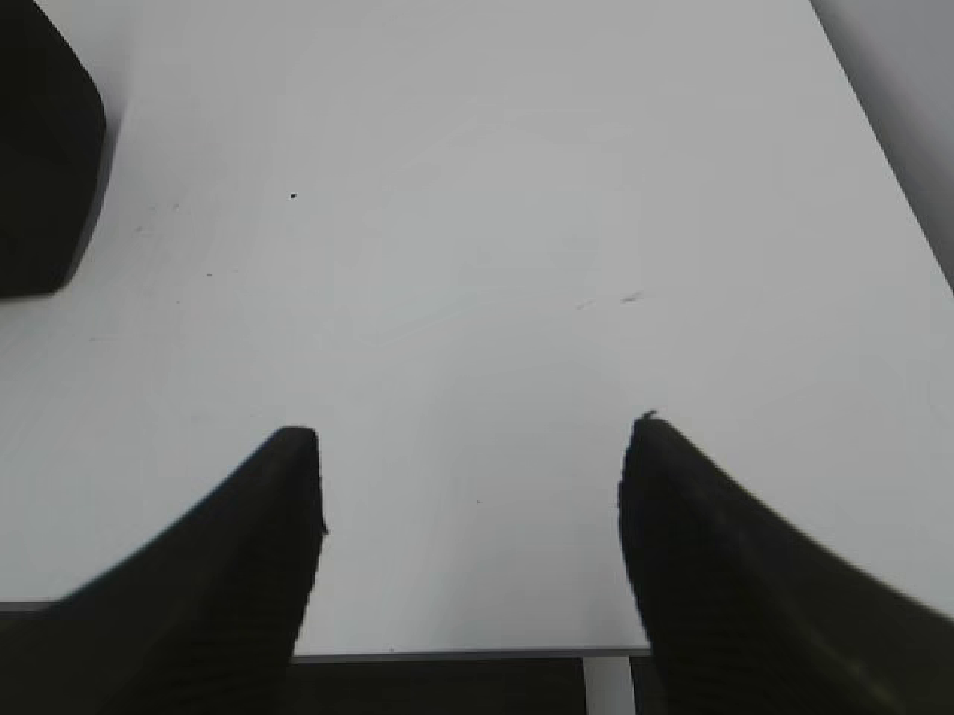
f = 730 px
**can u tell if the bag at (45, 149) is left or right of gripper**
left

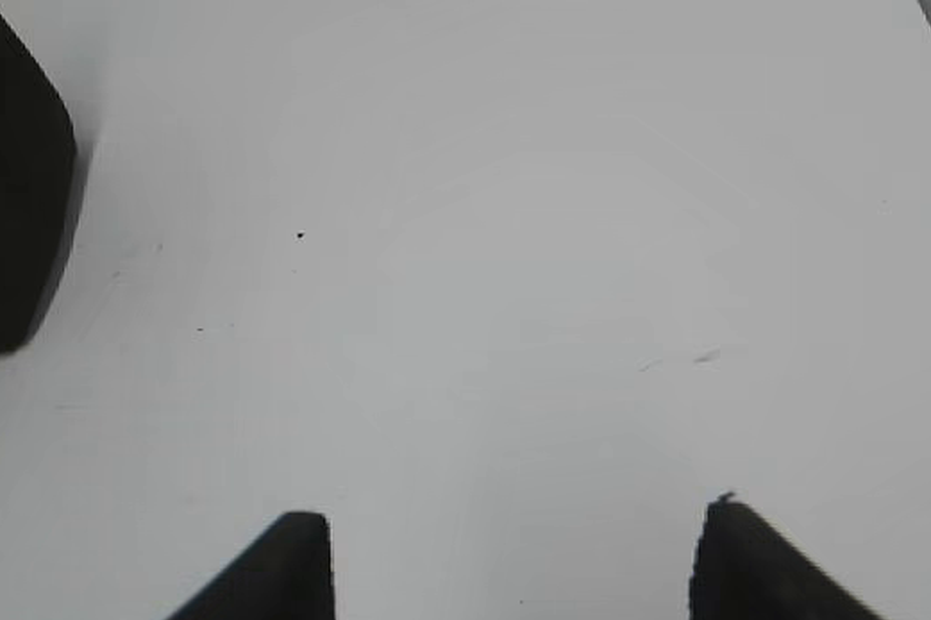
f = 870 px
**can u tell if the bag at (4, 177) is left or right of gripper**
left

